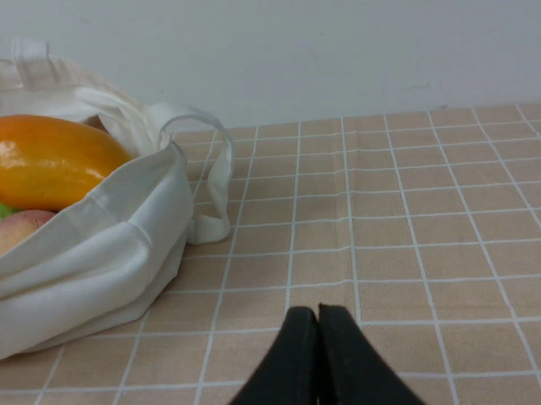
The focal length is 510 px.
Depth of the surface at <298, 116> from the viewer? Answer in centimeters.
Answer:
59.8 cm
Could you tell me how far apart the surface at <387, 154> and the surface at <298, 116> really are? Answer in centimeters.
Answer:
12.5 cm
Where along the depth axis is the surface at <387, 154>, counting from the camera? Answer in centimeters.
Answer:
52.8 cm
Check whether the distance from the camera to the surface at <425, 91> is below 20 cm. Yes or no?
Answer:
no
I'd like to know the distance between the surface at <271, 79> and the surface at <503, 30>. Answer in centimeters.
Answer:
25.0 cm
